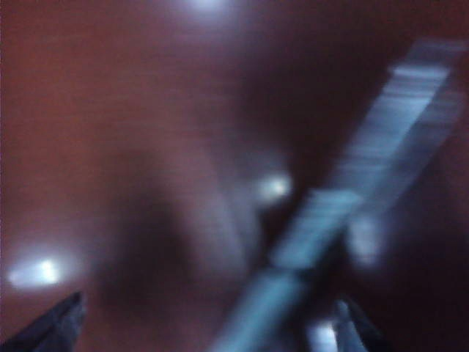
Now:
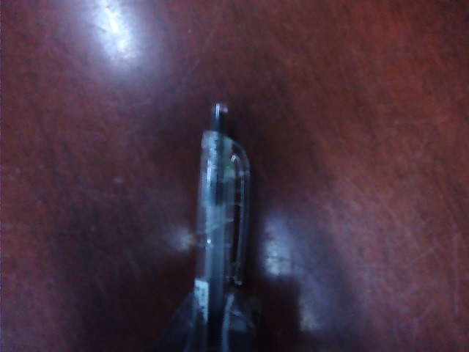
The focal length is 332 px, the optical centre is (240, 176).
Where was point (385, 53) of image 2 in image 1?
out of view
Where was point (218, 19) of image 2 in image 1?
out of view
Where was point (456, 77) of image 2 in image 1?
out of view
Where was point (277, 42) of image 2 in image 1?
out of view
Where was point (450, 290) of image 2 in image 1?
out of view
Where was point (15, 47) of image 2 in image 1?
out of view
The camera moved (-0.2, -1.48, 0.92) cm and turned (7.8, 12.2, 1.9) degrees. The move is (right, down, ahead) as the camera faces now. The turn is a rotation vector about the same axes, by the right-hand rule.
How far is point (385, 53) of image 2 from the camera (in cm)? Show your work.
Same point in image 1: out of view, so can't triangulate
Estimated depth ≈ 10.4 cm
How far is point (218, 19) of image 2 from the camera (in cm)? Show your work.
Same point in image 1: out of view, so can't triangulate
Estimated depth ≈ 10.7 cm
